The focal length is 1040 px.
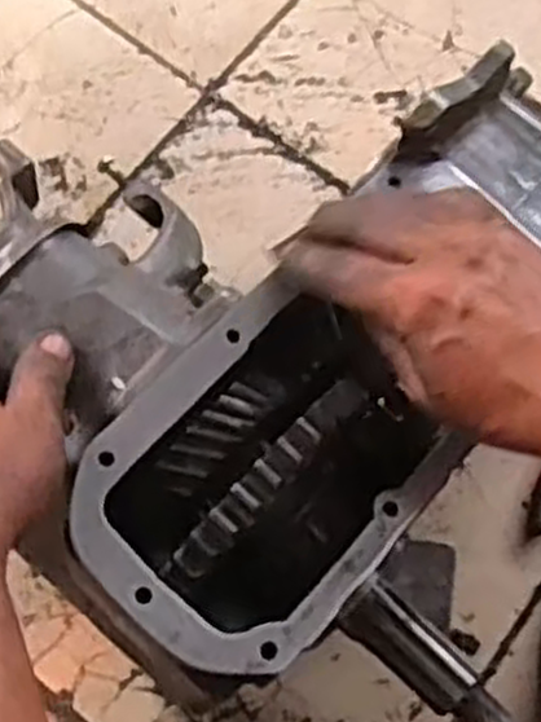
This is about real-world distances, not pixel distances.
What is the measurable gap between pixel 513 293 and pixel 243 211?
35.5cm

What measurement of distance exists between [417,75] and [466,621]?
1.326 ft

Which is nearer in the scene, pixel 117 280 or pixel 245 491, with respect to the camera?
pixel 245 491

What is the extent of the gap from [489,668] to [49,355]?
14.91 inches

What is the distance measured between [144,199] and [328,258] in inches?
9.44

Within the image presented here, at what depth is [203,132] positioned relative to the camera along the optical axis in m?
0.778

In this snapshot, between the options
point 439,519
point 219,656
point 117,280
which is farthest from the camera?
point 439,519

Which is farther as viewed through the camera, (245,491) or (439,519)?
(439,519)

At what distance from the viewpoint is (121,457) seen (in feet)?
1.463

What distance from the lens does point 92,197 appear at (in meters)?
0.754

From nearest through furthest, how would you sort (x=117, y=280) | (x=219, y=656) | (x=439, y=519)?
1. (x=219, y=656)
2. (x=117, y=280)
3. (x=439, y=519)

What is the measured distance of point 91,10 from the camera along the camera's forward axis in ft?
2.598

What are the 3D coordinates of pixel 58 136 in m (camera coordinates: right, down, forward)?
(-0.158, -0.168, 0.763)

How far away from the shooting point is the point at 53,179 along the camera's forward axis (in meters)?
0.753

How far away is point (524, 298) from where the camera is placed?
42.6cm

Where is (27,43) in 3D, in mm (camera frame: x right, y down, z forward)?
(-187, -245, 782)

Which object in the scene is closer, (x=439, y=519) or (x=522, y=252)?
(x=522, y=252)

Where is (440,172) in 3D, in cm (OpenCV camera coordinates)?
(8.8, -9.8, 53.6)

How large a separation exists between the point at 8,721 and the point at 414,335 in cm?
21.3

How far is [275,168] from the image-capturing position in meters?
0.771

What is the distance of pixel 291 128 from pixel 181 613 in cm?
45.5

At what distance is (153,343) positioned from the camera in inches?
18.56

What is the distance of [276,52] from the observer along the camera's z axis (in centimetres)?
80.0
